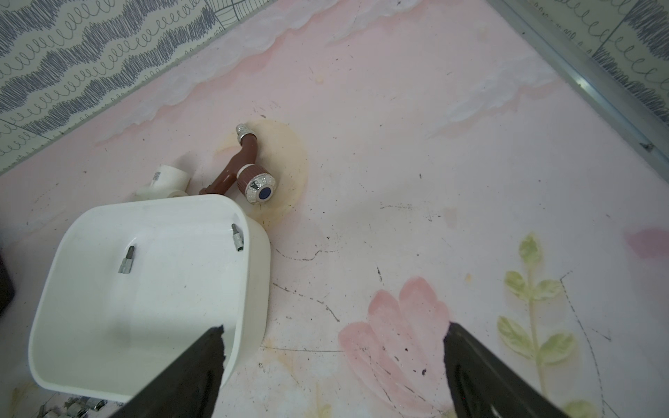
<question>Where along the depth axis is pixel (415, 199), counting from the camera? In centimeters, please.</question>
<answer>The camera is 24.2 cm from pixel (415, 199).</answer>
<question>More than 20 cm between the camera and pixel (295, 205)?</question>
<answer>yes</answer>
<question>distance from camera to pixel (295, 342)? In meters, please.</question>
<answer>Around 0.234 m.</answer>
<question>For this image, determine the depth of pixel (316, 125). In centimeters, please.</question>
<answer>29.8 cm.</answer>
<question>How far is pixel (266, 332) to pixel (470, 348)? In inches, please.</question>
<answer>About 8.5 in apart.</answer>
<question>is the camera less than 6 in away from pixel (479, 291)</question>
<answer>no</answer>
